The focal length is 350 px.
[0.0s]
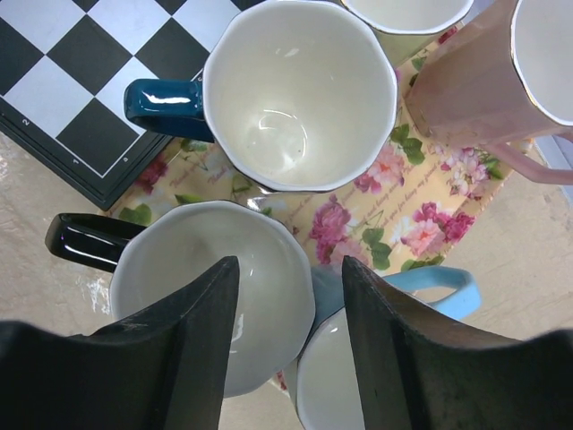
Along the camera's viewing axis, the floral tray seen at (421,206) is 29 centimeters out.
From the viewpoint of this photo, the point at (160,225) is 14 centimeters away.
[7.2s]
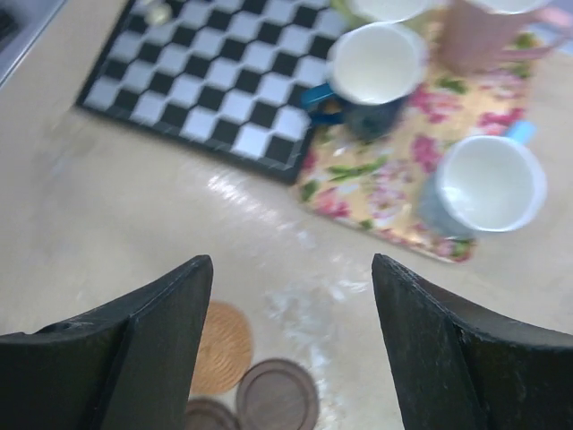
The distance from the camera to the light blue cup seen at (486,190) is 33 centimeters.
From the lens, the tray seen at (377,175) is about 41 centimeters away.
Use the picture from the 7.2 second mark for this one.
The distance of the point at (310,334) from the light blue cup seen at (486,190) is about 23 centimeters.
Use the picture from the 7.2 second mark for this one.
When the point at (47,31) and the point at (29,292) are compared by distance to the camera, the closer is the point at (29,292).
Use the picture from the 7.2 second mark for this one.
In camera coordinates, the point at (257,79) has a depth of 43 centimeters.
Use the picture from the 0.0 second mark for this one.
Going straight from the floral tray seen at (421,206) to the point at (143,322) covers 25 centimeters.
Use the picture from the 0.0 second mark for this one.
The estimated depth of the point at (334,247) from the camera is 27 centimeters.
